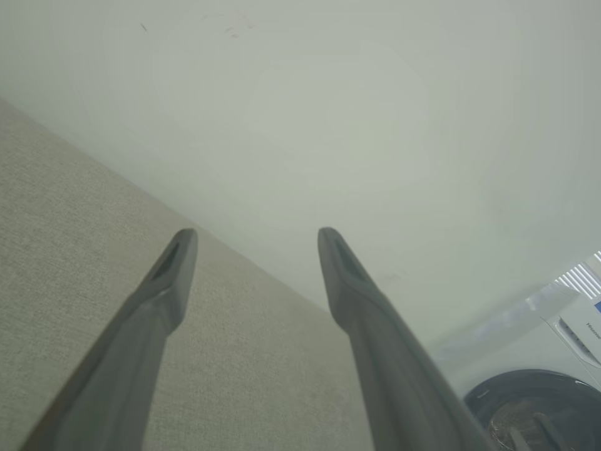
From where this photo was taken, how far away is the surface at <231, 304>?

0.395 meters.

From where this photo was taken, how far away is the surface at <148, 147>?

0.551 meters.

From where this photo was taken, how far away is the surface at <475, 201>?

0.849 meters.

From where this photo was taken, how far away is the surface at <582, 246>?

1.090 meters.

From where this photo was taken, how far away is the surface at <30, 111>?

0.462 meters.

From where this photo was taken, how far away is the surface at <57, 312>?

0.208 meters.

